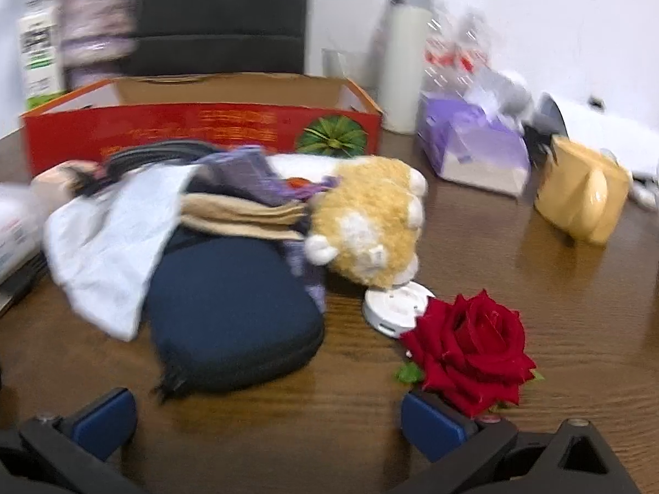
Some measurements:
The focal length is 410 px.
Q1. Toward which side of the frame must the white flask be moved to get to the dark blue zip case at (233, 312)? Say left or right.
A1. Left.

Q2. which direction does the grey cloth at (115, 241) need to be dragged to reach the white flask, right or left?
A2. Right.

Q3. Relative to where the dark blue zip case at (233, 312) is in the frame, is the white flask up or down?
A3. Up.

Q4. Left or right: which way does the yellow plush toy travel to reach the red rose in this shot?
A4. Right.

